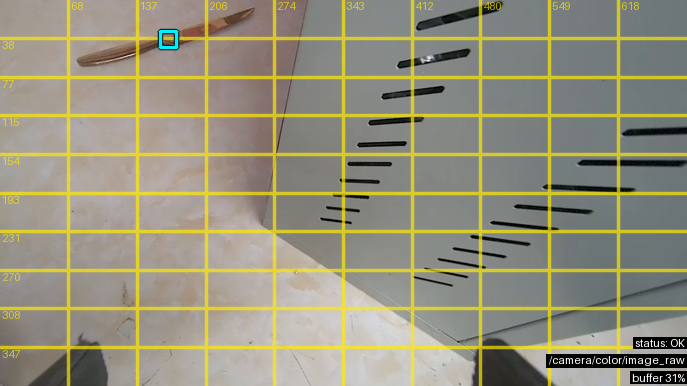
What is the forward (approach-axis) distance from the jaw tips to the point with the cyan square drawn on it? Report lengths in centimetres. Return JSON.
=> {"value_cm": 40.5}
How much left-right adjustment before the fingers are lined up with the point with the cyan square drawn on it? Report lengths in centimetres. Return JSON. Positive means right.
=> {"right_cm": -13.3}
